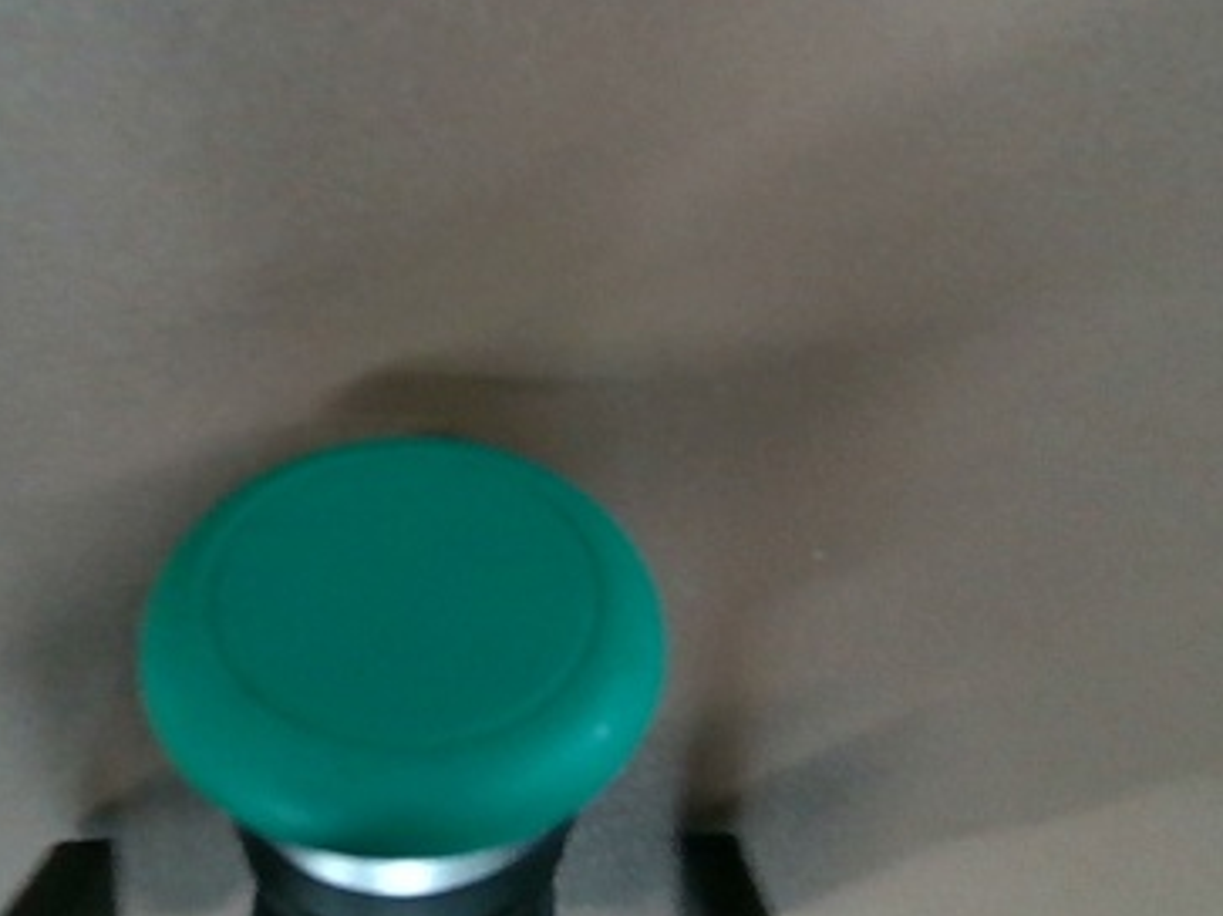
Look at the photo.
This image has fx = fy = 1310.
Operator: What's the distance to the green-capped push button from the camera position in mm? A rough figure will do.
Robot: 92
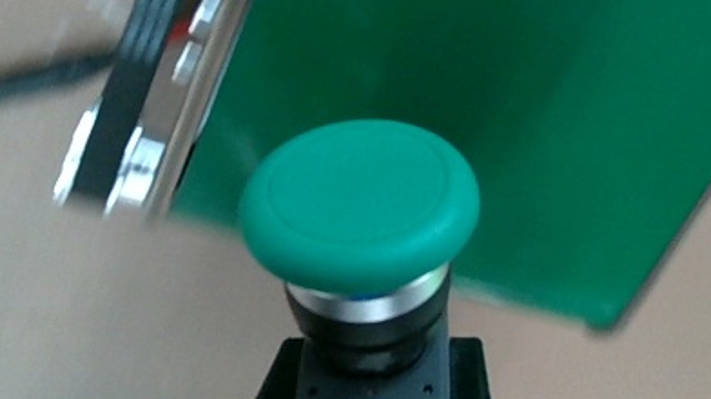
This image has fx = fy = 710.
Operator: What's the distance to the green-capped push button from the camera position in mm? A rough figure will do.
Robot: 114
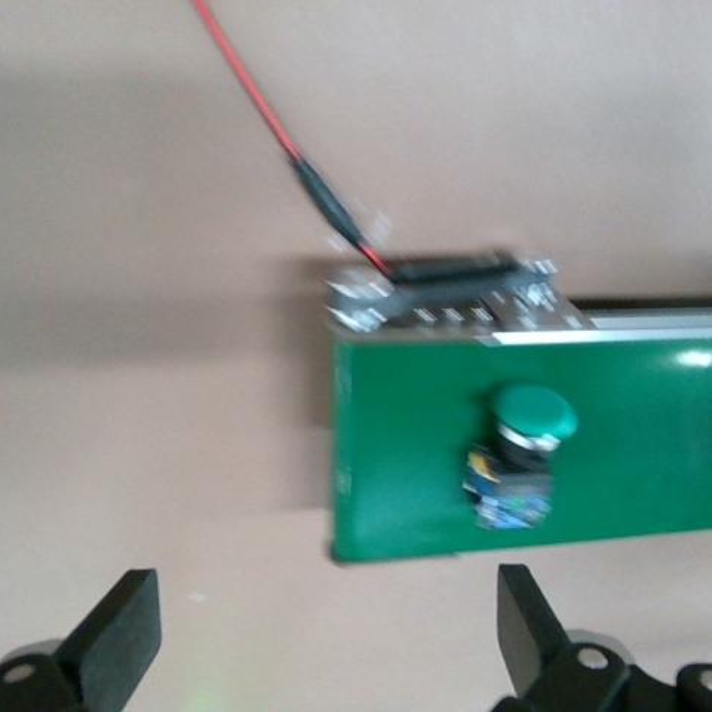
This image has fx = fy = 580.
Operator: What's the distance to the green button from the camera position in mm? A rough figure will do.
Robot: 296
